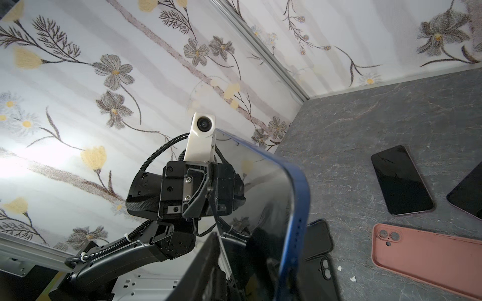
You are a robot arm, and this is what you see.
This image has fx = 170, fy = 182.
In the left-right direction, the salmon-pink case @ (439, 260) is displaced from the claw by 12 inches right.
The forward offset of the black phone @ (407, 198) from the gripper's fingertips along the gripper's pointing direction is 7 inches.
With respect to the fingers, the black phone @ (407, 198) is located on the right.
The forward offset of the salmon-pink case @ (439, 260) from the gripper's fingertips along the gripper's pointing direction is 4 inches.
